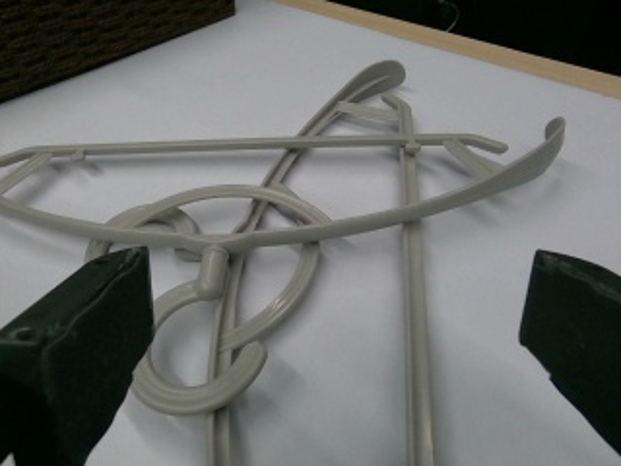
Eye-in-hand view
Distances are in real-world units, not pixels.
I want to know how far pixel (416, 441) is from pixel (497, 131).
24.6 centimetres

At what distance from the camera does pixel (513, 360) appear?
19.5 centimetres

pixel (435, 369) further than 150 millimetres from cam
yes

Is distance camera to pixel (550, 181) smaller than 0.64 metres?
yes

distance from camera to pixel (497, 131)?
32.6 centimetres

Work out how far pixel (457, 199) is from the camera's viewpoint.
24.5 centimetres

